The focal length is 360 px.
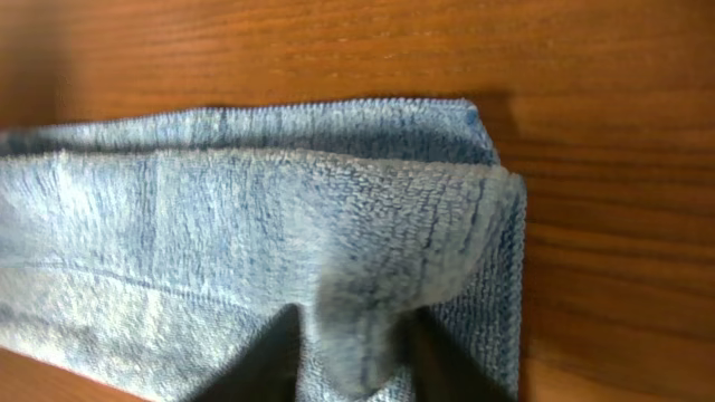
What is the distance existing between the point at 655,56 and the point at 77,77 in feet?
0.904

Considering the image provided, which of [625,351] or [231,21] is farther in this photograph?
[231,21]

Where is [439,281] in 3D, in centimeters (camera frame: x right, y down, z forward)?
(2.2, 2.1, 9.3)

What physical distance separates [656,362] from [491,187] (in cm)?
6.7

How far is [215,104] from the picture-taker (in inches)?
6.57

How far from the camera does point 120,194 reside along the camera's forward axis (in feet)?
0.524

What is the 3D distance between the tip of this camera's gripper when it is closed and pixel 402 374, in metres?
0.024

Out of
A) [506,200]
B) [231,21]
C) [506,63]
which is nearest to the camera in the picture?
[506,200]

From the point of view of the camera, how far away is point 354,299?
0.100 metres

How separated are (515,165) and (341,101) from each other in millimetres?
66

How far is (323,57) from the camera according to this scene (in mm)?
146

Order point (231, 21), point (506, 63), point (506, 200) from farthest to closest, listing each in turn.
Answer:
point (231, 21) → point (506, 63) → point (506, 200)

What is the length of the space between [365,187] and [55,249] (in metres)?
0.180

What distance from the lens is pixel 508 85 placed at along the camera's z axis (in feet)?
0.383

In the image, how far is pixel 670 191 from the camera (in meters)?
0.098

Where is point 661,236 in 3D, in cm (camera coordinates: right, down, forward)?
(8.4, 1.0, 9.8)

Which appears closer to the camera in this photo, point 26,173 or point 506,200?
point 506,200

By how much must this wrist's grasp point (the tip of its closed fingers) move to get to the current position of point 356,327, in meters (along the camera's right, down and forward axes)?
(0.001, 0.001, 0.005)

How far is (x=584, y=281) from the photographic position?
104 millimetres

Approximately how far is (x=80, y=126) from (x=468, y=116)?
20.4 centimetres

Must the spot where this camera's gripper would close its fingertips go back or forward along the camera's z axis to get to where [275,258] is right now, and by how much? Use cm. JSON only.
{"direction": "forward", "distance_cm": 2.8}

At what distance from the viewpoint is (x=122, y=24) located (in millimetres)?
201

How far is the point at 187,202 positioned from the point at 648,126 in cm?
15.5

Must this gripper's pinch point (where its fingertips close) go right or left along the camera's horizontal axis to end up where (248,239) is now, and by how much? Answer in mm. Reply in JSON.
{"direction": "left", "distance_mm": 37}

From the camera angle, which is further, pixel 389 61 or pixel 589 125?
pixel 389 61

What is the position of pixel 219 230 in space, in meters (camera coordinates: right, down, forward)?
(-0.050, 0.012, 0.135)

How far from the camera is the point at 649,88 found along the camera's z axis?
0.101 metres
